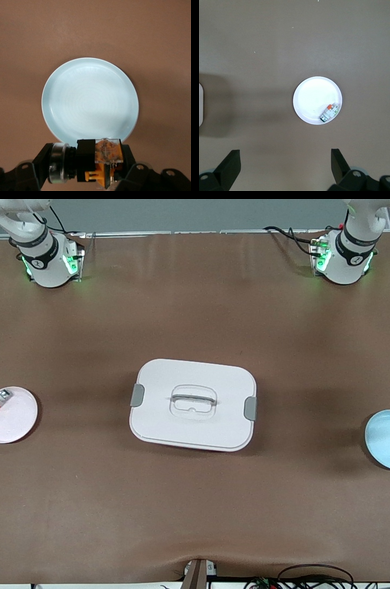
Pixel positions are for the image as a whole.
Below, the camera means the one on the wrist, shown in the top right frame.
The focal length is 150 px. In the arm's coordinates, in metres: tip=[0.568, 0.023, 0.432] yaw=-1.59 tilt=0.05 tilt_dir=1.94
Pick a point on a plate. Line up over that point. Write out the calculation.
Plate: at (312, 96)
Going straight down, the gripper lands at: (296, 96)
Offset right in the image ~ 0.062 m
Offset up in the image ~ 0.001 m
Image right, in the arm's axes = (cos(yaw), sin(yaw)) = (cos(-1.59), sin(-1.59)) = (-0.019, -1.000)
Image up, in the arm's axes = (-sin(yaw), cos(yaw)) = (1.000, -0.019)
Move = offset right * image right + offset up * image up = 0.062 * (-0.019, -1.000) + 0.001 * (1.000, -0.019) = (0.000, -0.062) m
Target = tip + move = (0.568, 0.023) + (0.000, -0.062) = (0.568, -0.039) m
Length of the move = sqrt(0.000**2 + (-0.062)**2) = 0.062 m
Lined up to begin with (within 0.02 m)? 0.062 >= 0.02, so no
